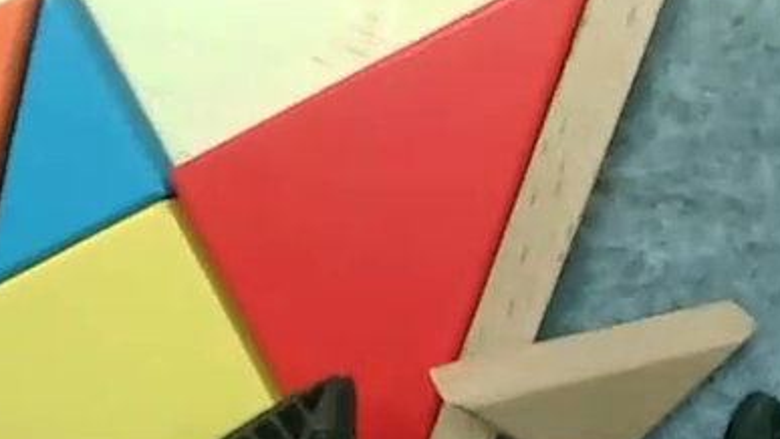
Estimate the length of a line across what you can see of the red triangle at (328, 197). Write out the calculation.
Actual size ≈ 4.5 cm
Edges: (205, 153), (492, 256)
Apparent size = √((492 - 205)² + (256 - 153)²) = 305 px
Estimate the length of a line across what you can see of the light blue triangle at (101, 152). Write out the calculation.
Actual size ≈ 2.4 cm
Edges: (12, 133), (167, 166)
Apparent size = √((167 - 12)² + (166 - 133)²) = 158 px
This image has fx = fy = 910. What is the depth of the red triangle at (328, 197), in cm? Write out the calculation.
Distance from the camera = focal length · actual size / apparent size = 910 · 4.5 / 305 = 13.4 cm
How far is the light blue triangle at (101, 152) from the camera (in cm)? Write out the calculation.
Distance from the camera = focal length · actual size / apparent size = 910 · 2.4 / 158 = 13.8 cm
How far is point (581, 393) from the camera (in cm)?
13.0
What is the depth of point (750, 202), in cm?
13.3
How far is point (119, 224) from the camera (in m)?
0.138
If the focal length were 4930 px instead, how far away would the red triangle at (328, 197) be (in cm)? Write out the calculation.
Distance from the camera = focal length · actual size / apparent size = 4930 · 4.5 / 305 = 72.7 cm
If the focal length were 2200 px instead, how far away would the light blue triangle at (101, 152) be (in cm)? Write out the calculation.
Distance from the camera = focal length · actual size / apparent size = 2200 · 2.4 / 158 = 33.4 cm
